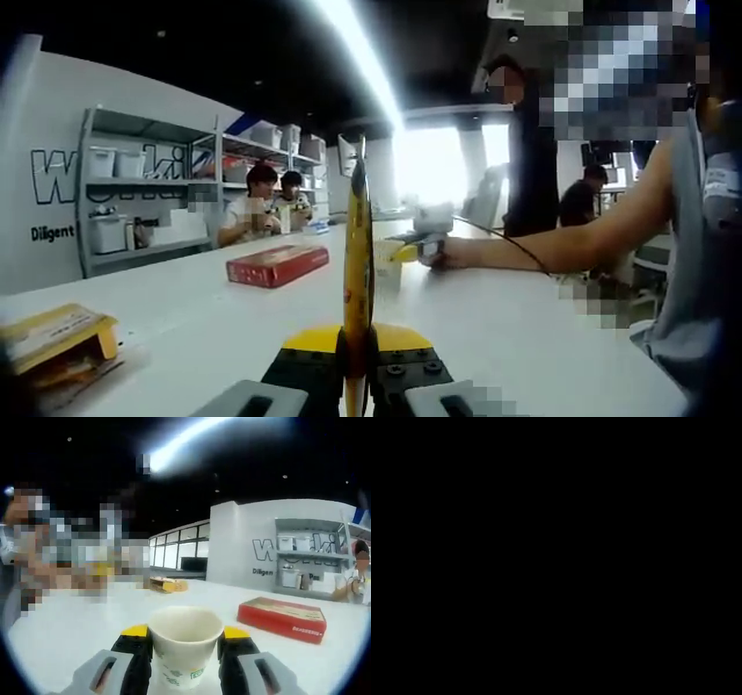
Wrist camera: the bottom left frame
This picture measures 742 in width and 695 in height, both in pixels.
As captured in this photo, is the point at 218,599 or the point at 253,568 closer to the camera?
the point at 218,599

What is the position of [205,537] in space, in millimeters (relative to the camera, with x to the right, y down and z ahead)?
(699, -983, 3904)

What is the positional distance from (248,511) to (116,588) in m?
3.026

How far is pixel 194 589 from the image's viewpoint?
2.257ft

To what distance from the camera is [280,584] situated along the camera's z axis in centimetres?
154.5

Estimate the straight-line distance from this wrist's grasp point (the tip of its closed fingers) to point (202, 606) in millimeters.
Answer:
266

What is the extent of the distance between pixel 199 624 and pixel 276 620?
20.9 centimetres

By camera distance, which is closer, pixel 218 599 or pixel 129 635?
pixel 129 635

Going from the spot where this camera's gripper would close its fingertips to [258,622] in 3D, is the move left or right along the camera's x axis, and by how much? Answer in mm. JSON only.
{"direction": "right", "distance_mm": 159}

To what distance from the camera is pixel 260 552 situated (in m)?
2.280

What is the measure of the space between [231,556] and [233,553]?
0.234 ft

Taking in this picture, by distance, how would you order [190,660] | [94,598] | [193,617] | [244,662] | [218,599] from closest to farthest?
1. [244,662]
2. [190,660]
3. [193,617]
4. [94,598]
5. [218,599]

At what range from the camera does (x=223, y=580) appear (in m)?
2.750

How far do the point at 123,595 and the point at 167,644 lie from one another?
393 mm

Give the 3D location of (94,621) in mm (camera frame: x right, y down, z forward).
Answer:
(-177, 106, 172)

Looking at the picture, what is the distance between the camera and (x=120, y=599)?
0.348 meters

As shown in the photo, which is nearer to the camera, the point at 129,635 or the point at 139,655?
the point at 139,655

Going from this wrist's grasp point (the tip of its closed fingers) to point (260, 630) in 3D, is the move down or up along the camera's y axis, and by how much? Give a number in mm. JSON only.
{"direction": "down", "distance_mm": 84}

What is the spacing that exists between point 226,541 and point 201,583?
2051 millimetres

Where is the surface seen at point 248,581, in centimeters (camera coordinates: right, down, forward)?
(141.9, 30.7, 245.6)

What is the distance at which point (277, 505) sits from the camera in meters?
1.896

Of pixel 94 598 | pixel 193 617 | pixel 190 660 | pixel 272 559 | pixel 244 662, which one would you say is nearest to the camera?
pixel 244 662

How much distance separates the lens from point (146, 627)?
0.319ft

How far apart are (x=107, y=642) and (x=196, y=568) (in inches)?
143.63

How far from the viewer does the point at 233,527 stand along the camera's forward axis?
2.551 m

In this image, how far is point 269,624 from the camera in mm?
201

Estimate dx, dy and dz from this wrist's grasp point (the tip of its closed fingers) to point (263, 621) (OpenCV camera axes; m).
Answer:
(0.168, 0.068, 0.088)
